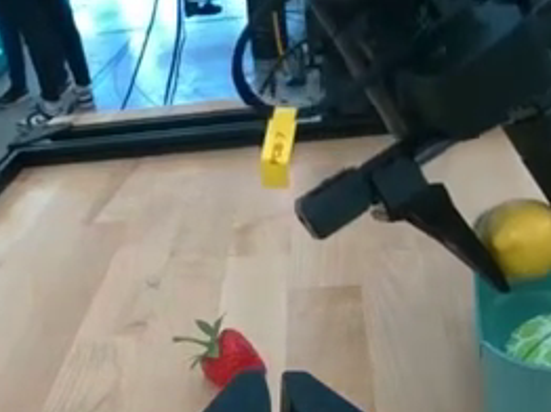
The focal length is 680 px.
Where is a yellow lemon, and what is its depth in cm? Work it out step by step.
Location: (520, 228)
Edge pixels: (507, 203), (543, 274)
Span in the image = sqrt((543 - 507)^2 + (274 - 203)^2) = 80 px
Real span ≈ 4.0 cm
Depth = focal length * real span / span in the image = 680 * 4.0 / 80 = 34.0 cm
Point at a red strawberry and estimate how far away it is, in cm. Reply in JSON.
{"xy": [232, 356], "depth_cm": 37.2}
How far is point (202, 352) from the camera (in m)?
0.418
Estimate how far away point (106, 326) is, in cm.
45.7
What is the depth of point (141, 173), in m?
0.686
